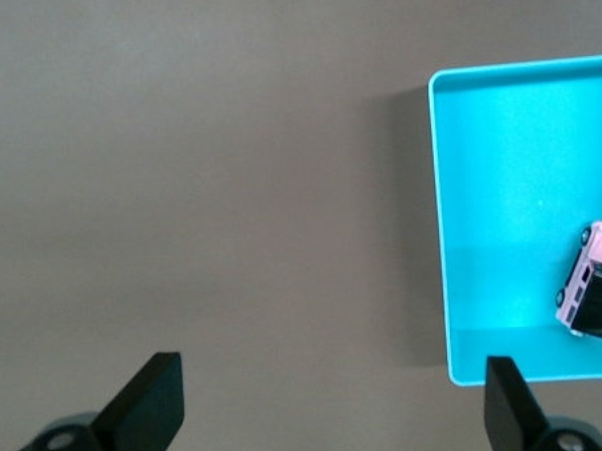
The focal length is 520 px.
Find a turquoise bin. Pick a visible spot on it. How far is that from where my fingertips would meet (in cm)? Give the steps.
Where the fingertips would meet: pixel (339, 367), depth ≈ 16.4 cm
Turquoise bin: pixel (549, 147), depth ≈ 55.2 cm
Ahead = object depth - fingertip depth = 55.2 - 16.4 = 38.8 cm
Right of the fingertips ≈ 19.9 cm
Down from the fingertips ≈ -9.4 cm
Distance = √(ahead² + right² + down²) = √(38.8² + 19.9² + (-9.4)²) = 44.6 cm
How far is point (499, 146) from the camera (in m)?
0.553
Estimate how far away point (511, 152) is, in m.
0.555
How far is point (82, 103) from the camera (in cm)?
57.5
